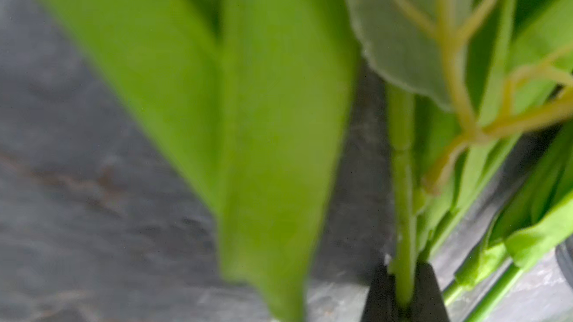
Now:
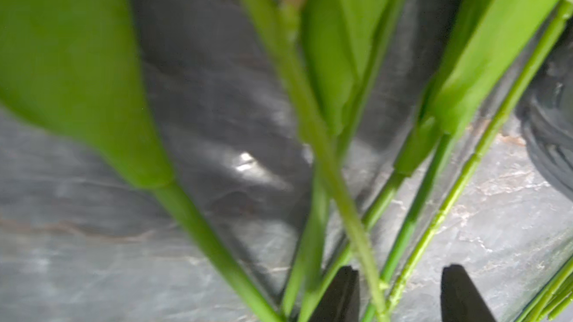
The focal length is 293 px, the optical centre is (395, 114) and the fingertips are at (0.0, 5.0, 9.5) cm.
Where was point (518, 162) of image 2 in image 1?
[542, 263]
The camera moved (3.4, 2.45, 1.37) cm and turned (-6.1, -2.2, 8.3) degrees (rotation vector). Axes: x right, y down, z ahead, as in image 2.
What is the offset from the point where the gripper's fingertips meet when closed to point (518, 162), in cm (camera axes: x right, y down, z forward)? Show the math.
Match in image 1: (542, 263)
Lens distortion: small
Corrected for the turn = (542, 263) rotated by (6.1, 2.2, -8.3) degrees = (567, 206)
Parallax in x = 567 - 518 = 49 px
Pixels from centre = 567 - 395 = 172 px
Depth = (focal length * move right - pixels from centre * move ahead) / parallax = (293 * 3.4 - 172 * 1.37) / 49 = (996.2 - 235.64) / 49 = 760.56 / 49 = 15.5 cm
Right of the camera = (x - centre x) * depth / focal length = (518 - 395) * 15.5 / 293 = 6.5 cm
Down from the camera = (y - centre y) * depth / focal length = (162 - 114) * 15.5 / 293 = 2.5 cm
Offset = (right, down, depth) - fingertips = (6.5, 2.5, 15.5) - (0.0, 5.0, 9.5) = (6.5, -2.5, 6.0) cm
Between the fingers? no
